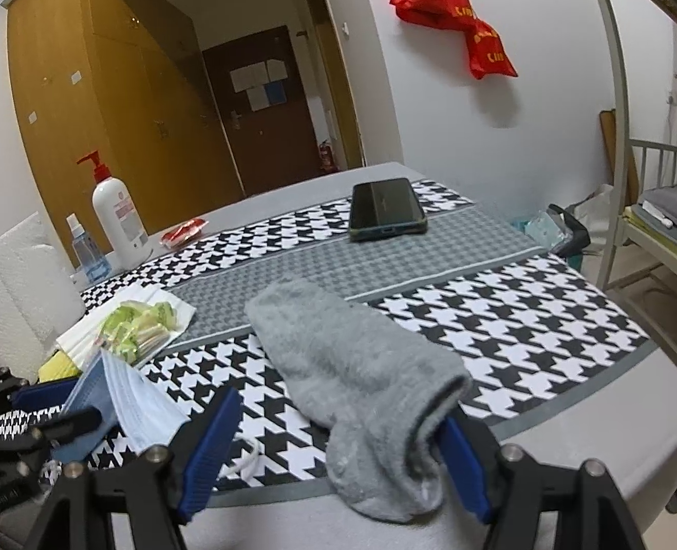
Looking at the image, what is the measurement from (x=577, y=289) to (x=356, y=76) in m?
1.81

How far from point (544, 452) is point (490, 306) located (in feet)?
0.34

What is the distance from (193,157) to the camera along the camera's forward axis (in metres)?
2.27

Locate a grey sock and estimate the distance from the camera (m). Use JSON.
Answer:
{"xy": [358, 368], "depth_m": 0.124}

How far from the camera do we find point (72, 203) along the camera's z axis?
118.7 cm

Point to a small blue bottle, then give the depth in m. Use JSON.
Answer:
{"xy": [86, 255], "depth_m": 0.410}

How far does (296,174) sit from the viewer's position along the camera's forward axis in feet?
12.52

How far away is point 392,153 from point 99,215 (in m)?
1.32

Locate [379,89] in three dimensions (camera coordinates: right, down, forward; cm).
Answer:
(18.9, -86.2, 126.7)

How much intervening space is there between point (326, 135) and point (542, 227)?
2.94 m

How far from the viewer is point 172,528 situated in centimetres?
4.3

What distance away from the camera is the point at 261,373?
17.9 cm

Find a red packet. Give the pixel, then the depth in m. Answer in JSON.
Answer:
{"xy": [183, 229], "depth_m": 0.417}

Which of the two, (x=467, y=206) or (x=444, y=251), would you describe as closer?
(x=444, y=251)

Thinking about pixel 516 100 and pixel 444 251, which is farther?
pixel 516 100

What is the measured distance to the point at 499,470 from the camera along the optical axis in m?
0.06

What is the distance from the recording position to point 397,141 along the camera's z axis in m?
1.30

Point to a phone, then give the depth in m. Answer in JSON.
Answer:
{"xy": [386, 210], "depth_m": 0.324}

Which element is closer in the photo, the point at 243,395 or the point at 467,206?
the point at 243,395

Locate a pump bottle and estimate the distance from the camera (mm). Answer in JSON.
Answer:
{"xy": [119, 220], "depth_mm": 378}

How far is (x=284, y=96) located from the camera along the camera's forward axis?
3309 millimetres

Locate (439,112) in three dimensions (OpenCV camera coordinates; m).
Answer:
(0.434, -0.716, 1.188)
